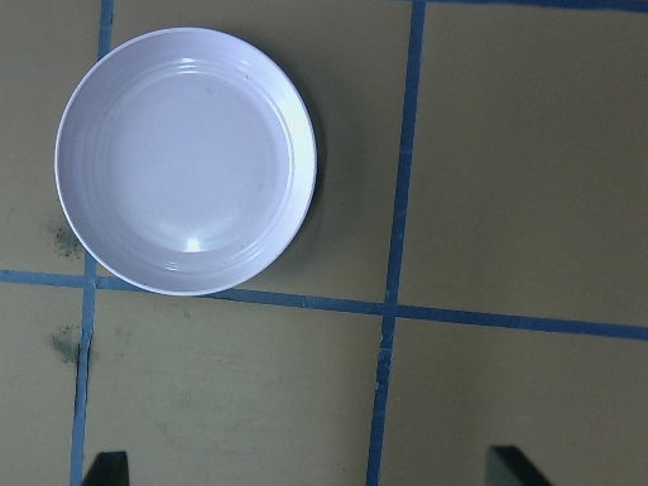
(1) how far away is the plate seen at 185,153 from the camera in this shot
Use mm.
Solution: Somewhere near 455 millimeters.
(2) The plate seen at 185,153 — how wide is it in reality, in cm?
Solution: It measures about 19.6 centimeters.
